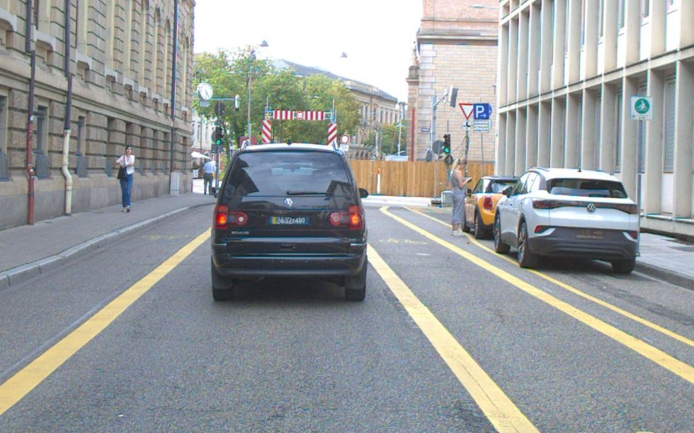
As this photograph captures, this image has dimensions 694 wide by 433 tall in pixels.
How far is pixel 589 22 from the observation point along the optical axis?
30727 millimetres

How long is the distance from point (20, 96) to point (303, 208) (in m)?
11.9

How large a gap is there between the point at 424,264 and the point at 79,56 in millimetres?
14205

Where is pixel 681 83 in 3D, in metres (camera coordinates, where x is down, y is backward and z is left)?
(-2.91, -23.06, -7.61)

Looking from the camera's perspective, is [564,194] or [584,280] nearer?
[584,280]

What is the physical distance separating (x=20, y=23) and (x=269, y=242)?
40.8 ft

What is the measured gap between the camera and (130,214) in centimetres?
2753

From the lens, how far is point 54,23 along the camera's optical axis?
2383 centimetres

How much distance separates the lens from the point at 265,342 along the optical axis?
8652 millimetres

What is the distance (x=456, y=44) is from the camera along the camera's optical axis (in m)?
63.7

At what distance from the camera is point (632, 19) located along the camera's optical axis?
26.9m

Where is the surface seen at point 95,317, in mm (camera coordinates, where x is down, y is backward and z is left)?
(967, -10065, 2523)

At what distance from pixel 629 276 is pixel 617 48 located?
567 inches

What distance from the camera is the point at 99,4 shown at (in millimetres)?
28962

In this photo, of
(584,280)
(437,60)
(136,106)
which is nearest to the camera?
(584,280)

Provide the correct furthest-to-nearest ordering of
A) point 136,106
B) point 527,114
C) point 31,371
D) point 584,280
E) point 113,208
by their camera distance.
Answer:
point 527,114 > point 136,106 > point 113,208 > point 584,280 > point 31,371

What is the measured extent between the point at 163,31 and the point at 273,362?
120 ft

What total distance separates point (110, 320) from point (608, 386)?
4.96 metres

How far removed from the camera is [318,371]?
7482mm

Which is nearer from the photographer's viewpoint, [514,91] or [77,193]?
[77,193]

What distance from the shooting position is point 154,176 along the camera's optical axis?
4042cm

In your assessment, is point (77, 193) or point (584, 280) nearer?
point (584, 280)

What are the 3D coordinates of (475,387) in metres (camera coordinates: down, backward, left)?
(1.14, -7.15, -0.90)
